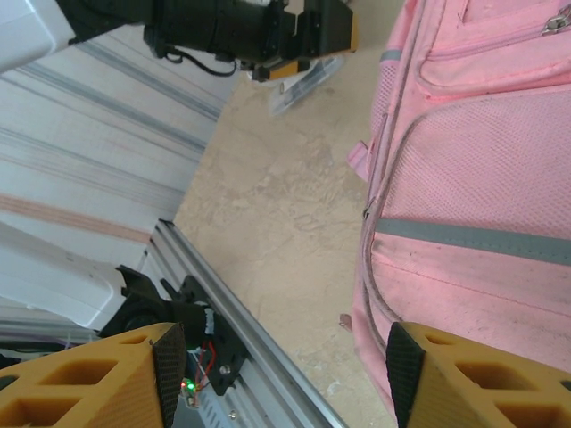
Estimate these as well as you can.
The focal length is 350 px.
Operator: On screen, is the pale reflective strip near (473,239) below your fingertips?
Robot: No
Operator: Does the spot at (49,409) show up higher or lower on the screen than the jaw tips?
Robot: Lower
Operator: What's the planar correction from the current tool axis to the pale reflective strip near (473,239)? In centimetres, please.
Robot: Right 9.8 centimetres, then down 2.3 centimetres
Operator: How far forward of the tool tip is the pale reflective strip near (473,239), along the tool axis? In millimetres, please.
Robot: Approximately 89 millimetres
